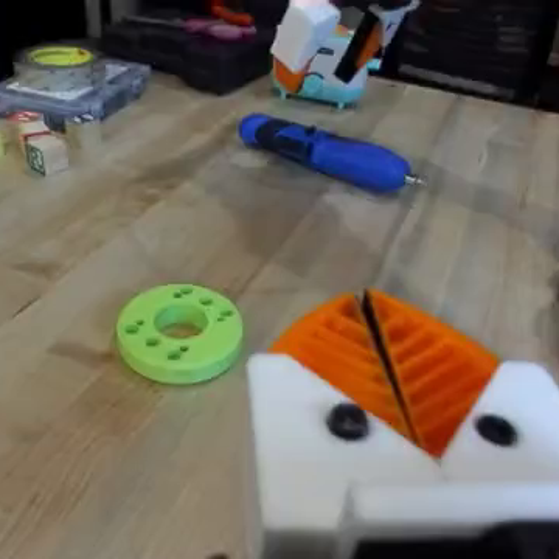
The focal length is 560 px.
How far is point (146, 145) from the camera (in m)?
0.671
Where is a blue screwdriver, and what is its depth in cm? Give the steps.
Pixel: (356, 162)
Endpoints: (241, 124), (417, 182)
Size in the image = sqrt((417 - 241)**2 + (182 - 124)**2) = 185 px
True size ~ 21.0 cm
Depth = focal length * true size / size in the image = 560 * 21.0 / 185 = 63.6 cm
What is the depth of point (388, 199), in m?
0.598
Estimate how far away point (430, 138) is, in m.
0.736
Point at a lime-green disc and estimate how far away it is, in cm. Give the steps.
Pixel: (179, 326)
Endpoints: (117, 333), (243, 333)
Size in the image = 243 - 117 = 126 px
True size ~ 8.6 cm
Depth = focal length * true size / size in the image = 560 * 8.6 / 126 = 38.2 cm
